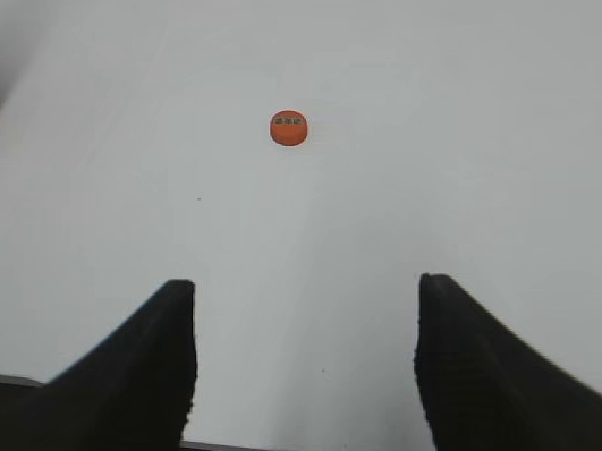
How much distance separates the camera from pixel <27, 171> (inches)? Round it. 16 in
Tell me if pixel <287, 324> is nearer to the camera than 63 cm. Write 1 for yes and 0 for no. 1
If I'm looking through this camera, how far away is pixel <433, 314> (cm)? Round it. 11 cm
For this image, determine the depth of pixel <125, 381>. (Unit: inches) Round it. 3 in
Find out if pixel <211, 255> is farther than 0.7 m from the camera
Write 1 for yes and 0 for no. 0
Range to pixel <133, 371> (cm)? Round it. 8 cm
